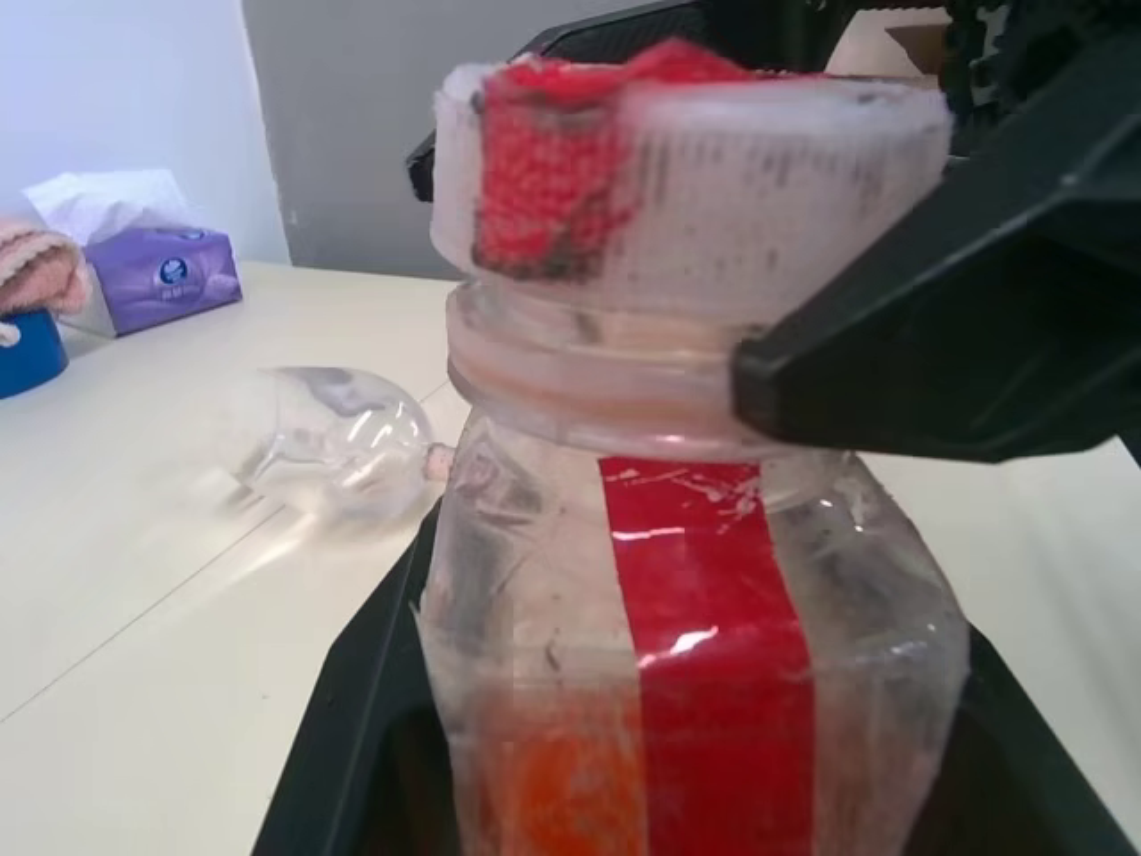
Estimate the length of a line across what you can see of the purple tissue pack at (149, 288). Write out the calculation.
True size: about 8.4 cm
Edge pixels: (133, 229), (160, 323)
Size in pixels = sqrt((160 - 133)^2 + (323 - 229)^2) = 98 px
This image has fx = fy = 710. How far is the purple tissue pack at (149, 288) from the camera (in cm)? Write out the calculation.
Distance = focal length * true size / size in pixels = 710 * 8.4 / 98 = 60.9 cm
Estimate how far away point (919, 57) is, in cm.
11.0
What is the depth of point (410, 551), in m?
0.072
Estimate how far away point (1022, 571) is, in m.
0.273
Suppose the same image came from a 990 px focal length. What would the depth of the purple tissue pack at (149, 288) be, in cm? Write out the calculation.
Distance = focal length * true size / size in pixels = 990 * 8.4 / 98 = 84.9 cm
